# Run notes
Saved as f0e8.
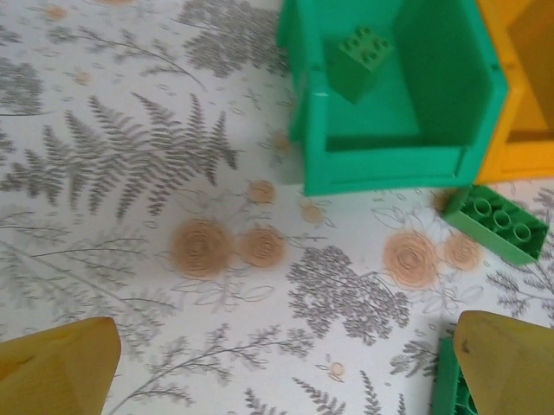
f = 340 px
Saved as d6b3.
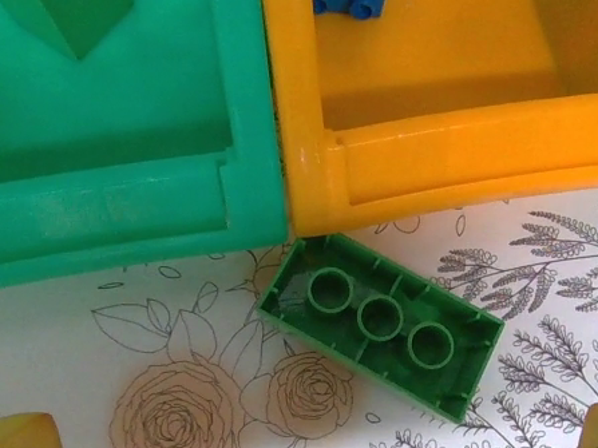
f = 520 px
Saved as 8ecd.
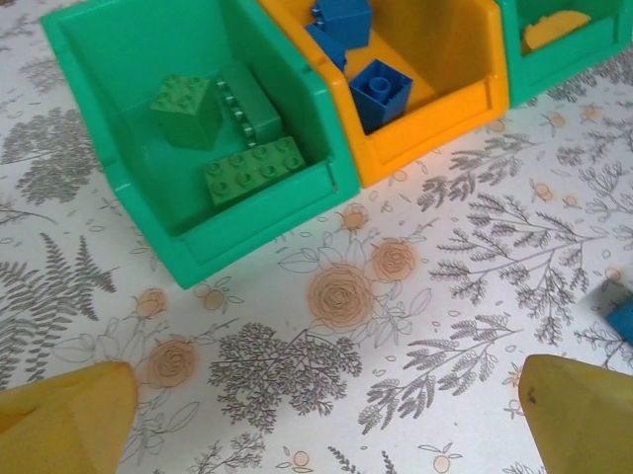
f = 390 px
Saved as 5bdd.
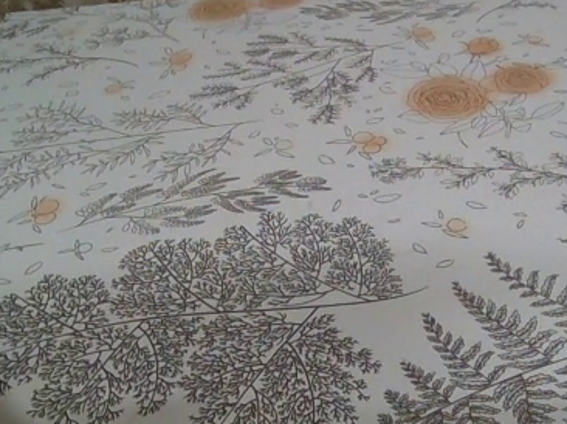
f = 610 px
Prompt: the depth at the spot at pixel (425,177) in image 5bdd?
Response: Around 25.8 cm.

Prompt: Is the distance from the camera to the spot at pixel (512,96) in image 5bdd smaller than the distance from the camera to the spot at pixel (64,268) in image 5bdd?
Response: no

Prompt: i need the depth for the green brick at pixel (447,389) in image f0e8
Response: About 20.0 cm.

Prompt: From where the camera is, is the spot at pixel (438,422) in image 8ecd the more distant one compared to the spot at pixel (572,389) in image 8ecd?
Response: yes

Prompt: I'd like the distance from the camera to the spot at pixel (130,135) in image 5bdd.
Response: I'd say 31.4 cm.

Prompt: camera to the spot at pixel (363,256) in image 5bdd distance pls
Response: Maybe 22.8 cm.

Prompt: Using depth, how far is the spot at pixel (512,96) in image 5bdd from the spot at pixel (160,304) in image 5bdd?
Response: It's about 19.4 cm.

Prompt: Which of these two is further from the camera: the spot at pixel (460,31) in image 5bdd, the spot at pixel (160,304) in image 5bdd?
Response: The spot at pixel (460,31) in image 5bdd is deeper.

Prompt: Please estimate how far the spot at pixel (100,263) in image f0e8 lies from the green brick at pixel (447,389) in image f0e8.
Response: It's about 22.6 cm.

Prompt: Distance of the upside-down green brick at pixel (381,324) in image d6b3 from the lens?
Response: Roughly 15.2 cm from the viewpoint.

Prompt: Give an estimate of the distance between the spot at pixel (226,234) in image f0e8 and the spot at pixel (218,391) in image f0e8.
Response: Close to 9.5 cm.

